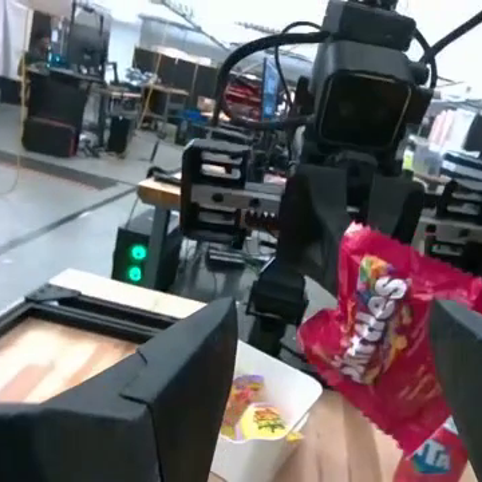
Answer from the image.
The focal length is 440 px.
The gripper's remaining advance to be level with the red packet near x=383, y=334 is 4.2 cm.
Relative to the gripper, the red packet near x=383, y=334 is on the right.
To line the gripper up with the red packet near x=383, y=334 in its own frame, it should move 2.1 cm right and 2.9 cm down.
